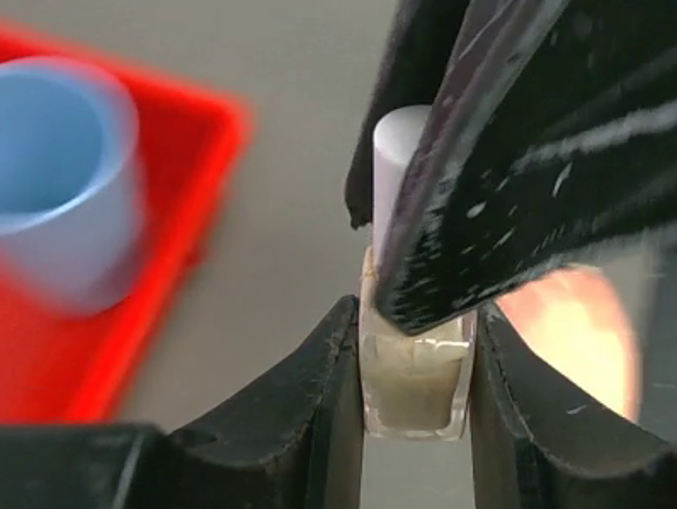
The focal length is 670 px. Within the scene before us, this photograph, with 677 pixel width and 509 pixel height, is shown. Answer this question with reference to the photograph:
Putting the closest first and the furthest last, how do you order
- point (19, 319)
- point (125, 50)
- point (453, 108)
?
point (453, 108) → point (19, 319) → point (125, 50)

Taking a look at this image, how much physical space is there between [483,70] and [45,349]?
1.230ft

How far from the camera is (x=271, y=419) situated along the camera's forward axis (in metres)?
0.084

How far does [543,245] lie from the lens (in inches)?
3.93

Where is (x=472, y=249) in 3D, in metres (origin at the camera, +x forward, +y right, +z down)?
(0.098, 0.020, -0.001)

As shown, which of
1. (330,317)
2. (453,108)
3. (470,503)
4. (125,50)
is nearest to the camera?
(453,108)

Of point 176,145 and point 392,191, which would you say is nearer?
point 392,191

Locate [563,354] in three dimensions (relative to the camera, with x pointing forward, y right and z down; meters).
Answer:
(0.371, 0.129, 0.058)

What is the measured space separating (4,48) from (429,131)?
1.254ft

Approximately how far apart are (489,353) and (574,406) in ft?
0.077

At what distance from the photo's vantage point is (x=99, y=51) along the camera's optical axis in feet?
1.644

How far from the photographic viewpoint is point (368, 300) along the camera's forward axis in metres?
0.115

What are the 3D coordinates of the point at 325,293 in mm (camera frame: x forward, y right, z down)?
(423, -7, 24)

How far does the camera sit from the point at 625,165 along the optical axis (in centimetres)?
8.9

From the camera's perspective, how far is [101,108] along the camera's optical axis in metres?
0.322

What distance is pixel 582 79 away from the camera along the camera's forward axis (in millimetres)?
77

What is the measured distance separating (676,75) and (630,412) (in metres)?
0.356

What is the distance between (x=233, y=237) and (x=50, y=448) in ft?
1.327

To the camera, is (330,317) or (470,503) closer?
(330,317)

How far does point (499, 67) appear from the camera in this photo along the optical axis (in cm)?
7.5

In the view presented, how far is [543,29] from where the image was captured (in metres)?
0.071

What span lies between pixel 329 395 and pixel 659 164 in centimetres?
5.7

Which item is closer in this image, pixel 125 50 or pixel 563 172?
pixel 563 172
